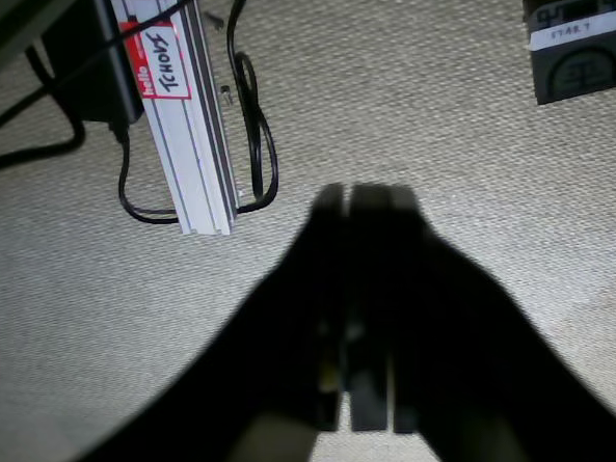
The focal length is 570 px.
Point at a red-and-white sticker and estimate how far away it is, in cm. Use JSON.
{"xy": [155, 52], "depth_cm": 53.5}
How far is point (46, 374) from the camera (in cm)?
109.0
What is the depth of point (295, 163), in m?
0.74
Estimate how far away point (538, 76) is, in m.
0.59
